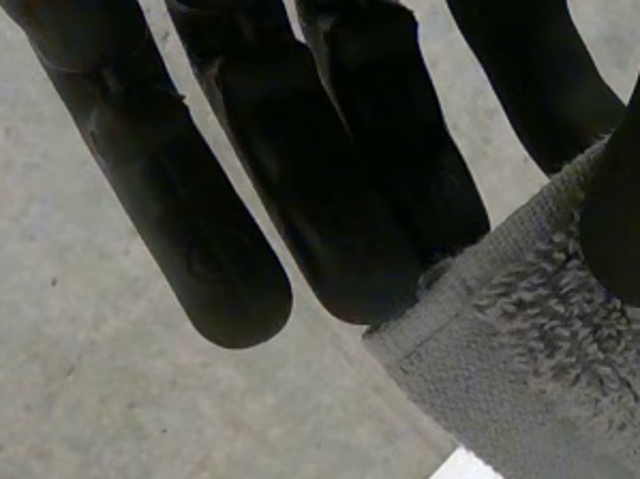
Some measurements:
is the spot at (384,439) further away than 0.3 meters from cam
Yes.
